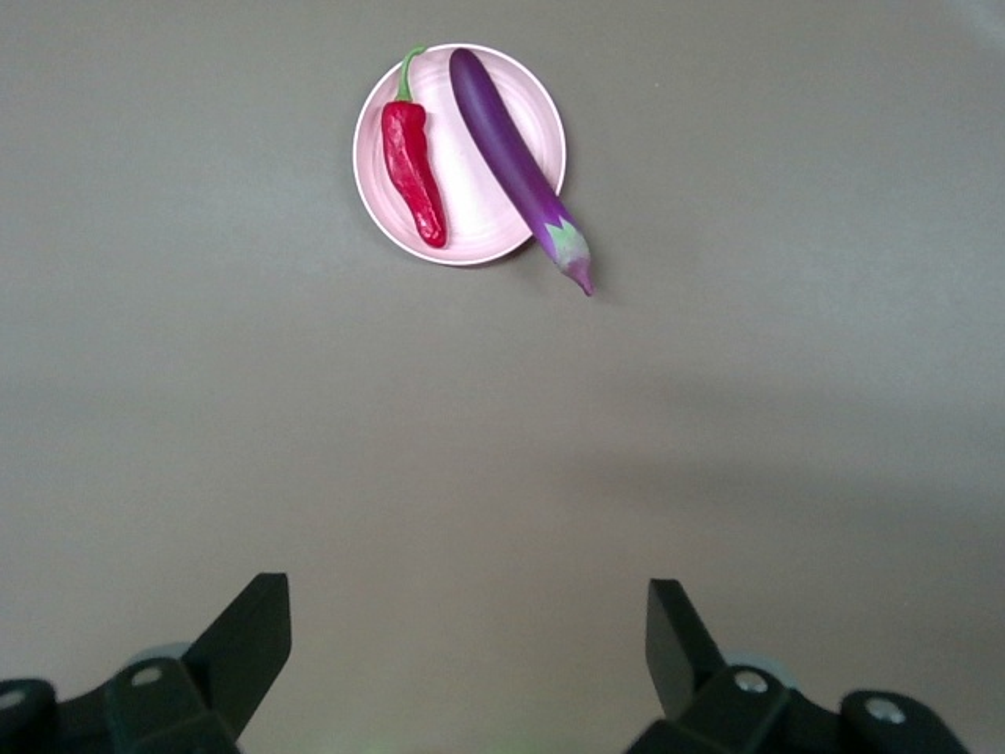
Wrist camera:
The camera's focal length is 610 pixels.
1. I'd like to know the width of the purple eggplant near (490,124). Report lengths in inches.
The purple eggplant near (490,124): about 1.4 inches.
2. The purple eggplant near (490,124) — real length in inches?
I make the purple eggplant near (490,124) about 9.8 inches.
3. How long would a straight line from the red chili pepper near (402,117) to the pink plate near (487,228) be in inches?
Around 4.9 inches, point to point.
